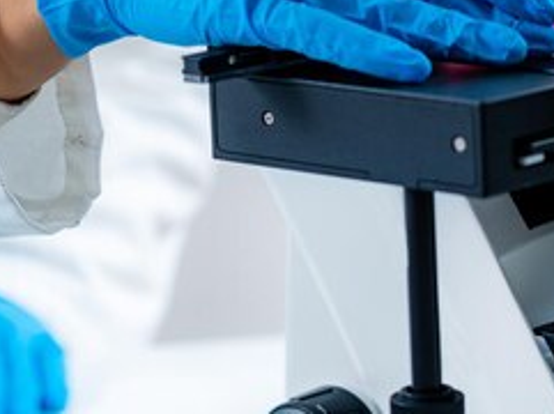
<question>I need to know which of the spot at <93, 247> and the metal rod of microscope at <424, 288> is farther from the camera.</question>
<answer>spot at <93, 247></answer>
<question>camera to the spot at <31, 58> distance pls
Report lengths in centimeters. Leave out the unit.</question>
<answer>118.3</answer>
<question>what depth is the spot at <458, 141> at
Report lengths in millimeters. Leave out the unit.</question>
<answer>940</answer>
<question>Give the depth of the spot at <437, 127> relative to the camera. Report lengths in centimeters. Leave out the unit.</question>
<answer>94.7</answer>
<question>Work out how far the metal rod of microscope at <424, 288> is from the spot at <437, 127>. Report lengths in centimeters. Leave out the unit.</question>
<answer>6.7</answer>
